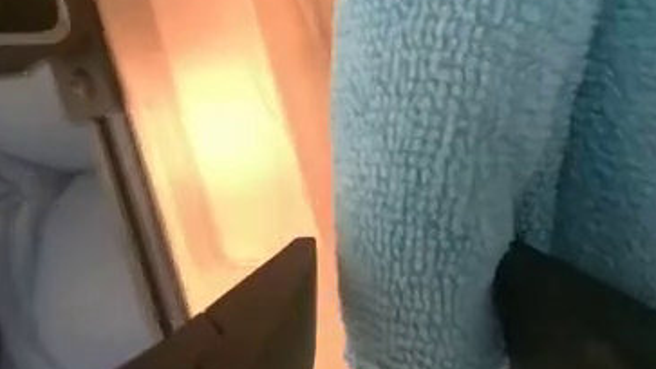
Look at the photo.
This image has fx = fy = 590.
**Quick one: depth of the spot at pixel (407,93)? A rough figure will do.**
roughly 3in

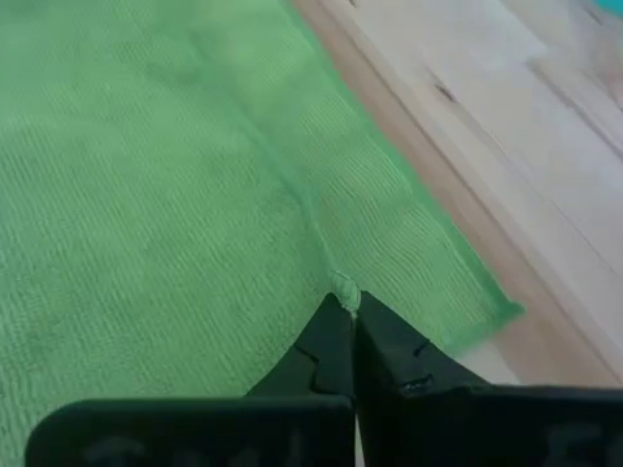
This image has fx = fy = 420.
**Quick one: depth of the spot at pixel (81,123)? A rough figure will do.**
roughly 7in

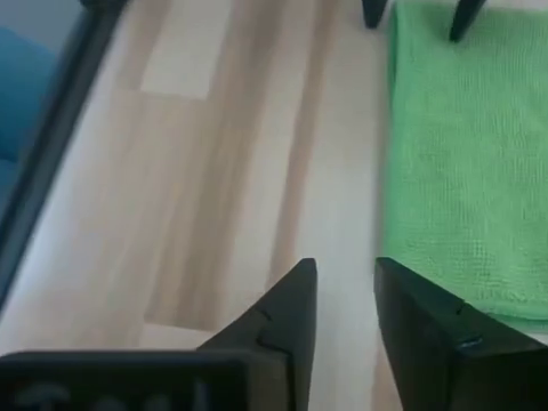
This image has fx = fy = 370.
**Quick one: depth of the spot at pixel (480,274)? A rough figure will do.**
roughly 5in

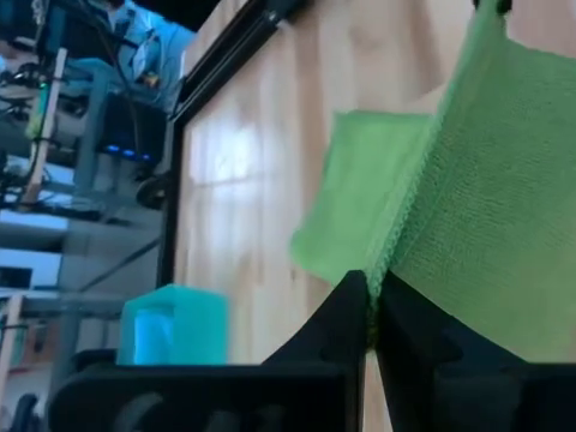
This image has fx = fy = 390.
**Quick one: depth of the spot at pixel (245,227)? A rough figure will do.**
roughly 20in

